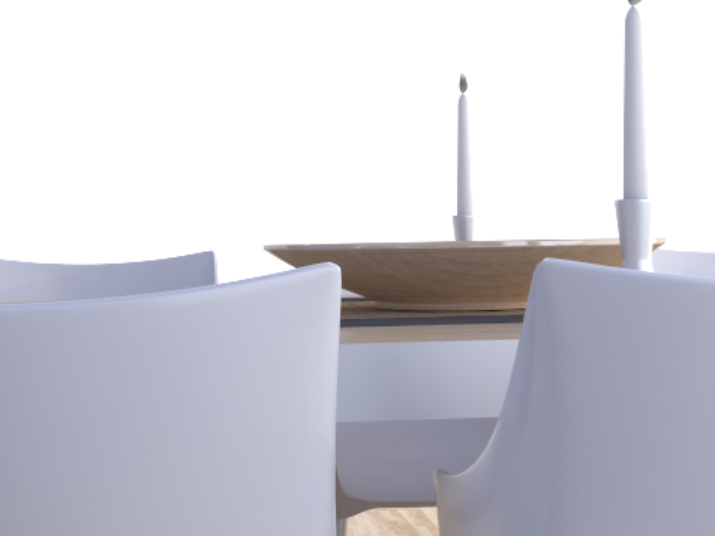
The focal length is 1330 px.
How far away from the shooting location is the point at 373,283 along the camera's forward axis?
5.03 ft

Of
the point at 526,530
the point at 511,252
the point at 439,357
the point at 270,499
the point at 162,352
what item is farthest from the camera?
the point at 511,252

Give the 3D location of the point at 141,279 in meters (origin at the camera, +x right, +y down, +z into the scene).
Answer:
(-0.39, 0.02, 2.37)

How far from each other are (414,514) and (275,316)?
3119 millimetres

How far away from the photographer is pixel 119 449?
2.74ft

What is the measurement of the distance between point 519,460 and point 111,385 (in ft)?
1.03

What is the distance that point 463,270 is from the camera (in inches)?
57.5

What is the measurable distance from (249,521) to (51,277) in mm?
1554

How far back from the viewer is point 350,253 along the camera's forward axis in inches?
57.9

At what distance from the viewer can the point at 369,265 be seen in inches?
58.4

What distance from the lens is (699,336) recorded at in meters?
0.89

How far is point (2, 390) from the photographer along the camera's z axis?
810mm

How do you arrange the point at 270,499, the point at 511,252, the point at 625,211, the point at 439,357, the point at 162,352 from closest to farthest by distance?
the point at 162,352, the point at 270,499, the point at 439,357, the point at 625,211, the point at 511,252

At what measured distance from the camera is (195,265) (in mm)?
2355

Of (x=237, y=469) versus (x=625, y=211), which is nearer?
(x=237, y=469)

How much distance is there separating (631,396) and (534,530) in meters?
0.13

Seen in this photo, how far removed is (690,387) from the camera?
0.90 metres

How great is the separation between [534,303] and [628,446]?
0.12 metres

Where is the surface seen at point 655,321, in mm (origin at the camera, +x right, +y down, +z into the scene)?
(198, 35, 894)

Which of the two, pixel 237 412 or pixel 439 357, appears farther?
pixel 439 357

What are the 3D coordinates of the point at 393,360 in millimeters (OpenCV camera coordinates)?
(31, 79, 1142)

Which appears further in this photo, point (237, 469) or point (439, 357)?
point (439, 357)
